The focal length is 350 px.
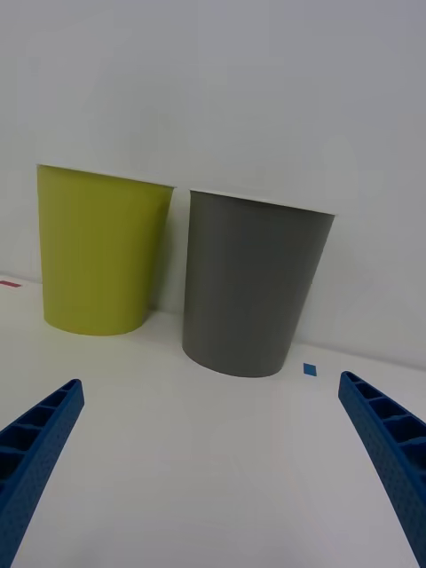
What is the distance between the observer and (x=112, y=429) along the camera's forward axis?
32.6 centimetres

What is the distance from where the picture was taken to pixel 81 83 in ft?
1.894

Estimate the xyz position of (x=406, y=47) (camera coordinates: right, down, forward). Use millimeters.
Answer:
(274, -334, 485)

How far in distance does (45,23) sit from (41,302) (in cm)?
45.7

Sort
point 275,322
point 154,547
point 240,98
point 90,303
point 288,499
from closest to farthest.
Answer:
point 154,547
point 288,499
point 275,322
point 90,303
point 240,98

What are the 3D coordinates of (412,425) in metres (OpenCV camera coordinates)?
(0.066, 0.047, 0.114)

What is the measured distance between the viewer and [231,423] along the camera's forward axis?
365 millimetres

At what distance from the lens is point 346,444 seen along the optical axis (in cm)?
36.5

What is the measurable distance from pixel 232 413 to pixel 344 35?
538 mm

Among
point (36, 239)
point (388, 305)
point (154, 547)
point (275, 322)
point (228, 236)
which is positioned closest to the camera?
point (154, 547)

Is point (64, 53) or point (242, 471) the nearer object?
point (242, 471)

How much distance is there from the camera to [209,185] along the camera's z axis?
0.587 metres

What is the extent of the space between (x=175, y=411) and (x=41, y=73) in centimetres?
59.3

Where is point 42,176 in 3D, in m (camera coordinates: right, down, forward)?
(-0.220, -0.141, 0.449)

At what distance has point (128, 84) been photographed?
0.565m

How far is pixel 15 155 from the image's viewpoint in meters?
0.632

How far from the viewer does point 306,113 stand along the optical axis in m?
0.530

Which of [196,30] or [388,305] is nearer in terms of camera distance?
[196,30]

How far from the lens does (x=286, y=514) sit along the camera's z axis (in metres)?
0.268

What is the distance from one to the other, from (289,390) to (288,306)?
0.111 m

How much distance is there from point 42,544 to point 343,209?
54.7cm

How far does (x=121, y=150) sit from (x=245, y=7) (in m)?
0.285

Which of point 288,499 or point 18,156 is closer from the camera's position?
point 288,499
